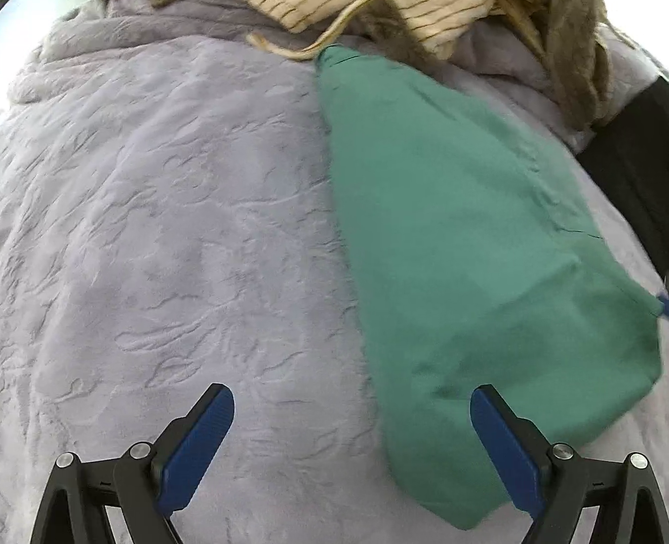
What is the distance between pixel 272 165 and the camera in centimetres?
21.2

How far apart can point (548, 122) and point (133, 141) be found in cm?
56.4

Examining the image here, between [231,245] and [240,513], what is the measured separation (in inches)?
6.09

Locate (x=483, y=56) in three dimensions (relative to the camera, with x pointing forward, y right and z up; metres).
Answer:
(0.353, 0.227, 0.351)

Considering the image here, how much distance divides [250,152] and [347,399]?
182 millimetres

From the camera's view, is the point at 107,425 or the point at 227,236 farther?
the point at 227,236

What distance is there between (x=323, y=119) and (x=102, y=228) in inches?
7.84

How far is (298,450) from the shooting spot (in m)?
0.141

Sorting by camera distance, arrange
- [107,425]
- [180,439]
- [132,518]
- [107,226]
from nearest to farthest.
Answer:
[132,518]
[180,439]
[107,425]
[107,226]

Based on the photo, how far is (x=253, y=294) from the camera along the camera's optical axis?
176 millimetres

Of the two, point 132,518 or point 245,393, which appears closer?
point 132,518

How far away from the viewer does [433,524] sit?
4.96 inches

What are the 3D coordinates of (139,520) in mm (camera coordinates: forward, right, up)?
(37, -42, -49)

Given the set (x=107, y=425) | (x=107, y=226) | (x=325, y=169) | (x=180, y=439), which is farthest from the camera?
(x=325, y=169)

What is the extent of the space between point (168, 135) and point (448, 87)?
0.336 meters

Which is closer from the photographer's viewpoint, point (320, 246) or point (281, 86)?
point (320, 246)

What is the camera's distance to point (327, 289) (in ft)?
0.629

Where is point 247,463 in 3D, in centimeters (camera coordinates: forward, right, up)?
(13.0, -4.7, -9.7)

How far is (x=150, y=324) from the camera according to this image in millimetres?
146

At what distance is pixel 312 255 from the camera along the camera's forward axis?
0.654 feet

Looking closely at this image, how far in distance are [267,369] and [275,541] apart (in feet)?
0.317

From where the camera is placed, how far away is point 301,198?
0.214 meters

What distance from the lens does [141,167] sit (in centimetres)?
17.8
